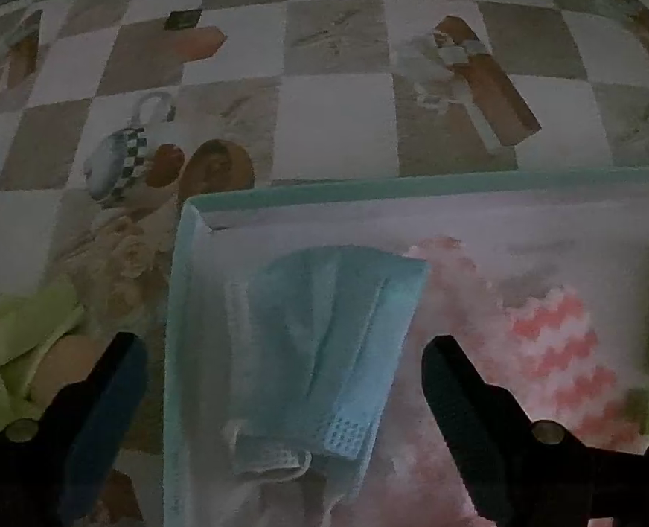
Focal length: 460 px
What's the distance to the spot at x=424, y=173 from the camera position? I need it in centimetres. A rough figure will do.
The depth is 21 cm.
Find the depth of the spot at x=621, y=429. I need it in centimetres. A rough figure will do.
Estimated at 15 cm.
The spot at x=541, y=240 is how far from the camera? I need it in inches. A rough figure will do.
That's 8 in.
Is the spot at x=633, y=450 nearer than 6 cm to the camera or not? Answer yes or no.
no
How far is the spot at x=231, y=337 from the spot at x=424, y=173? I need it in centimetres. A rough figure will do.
12 cm or so.
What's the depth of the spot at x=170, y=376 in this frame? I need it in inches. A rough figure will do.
Somewhere near 6 in.
